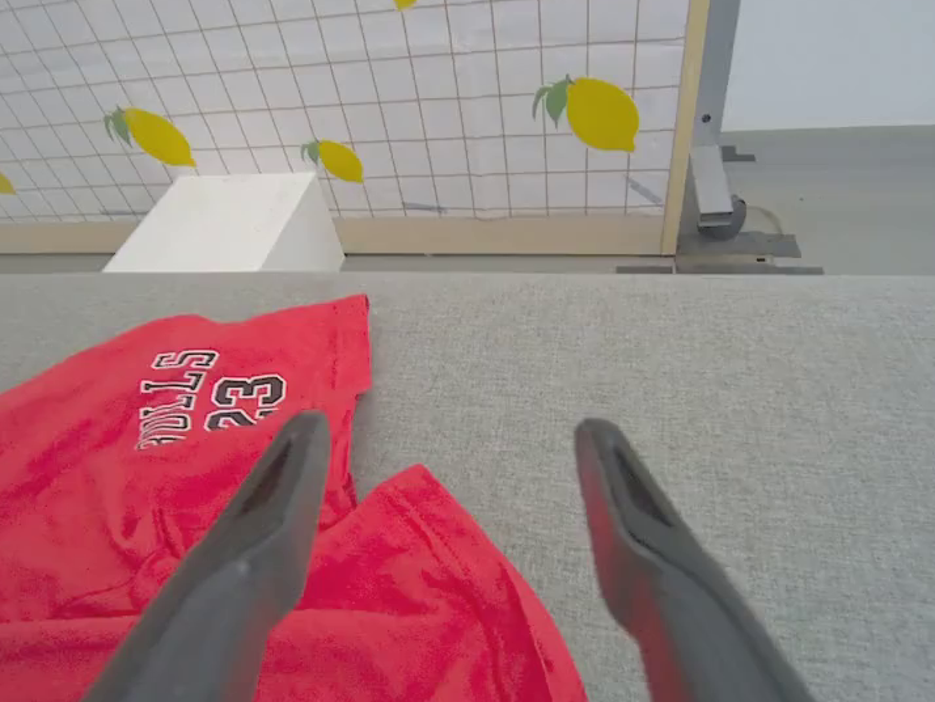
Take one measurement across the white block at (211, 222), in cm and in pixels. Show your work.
Real size ≈ 25.4 cm
Opposite edges: (138, 224), (331, 221)
Apparent size = √((331 - 138)² + (224 - 221)²) = 193 px
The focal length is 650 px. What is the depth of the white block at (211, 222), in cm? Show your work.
Distance from the camera = focal length · real size / apparent size = 650 · 25.4 / 193 = 85.5 cm
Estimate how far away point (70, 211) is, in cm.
103.0
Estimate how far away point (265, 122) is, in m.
0.828
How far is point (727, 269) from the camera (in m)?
0.811
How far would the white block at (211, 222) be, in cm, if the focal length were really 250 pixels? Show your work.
Distance from the camera = focal length · real size / apparent size = 250 · 25.4 / 193 = 32.9 cm
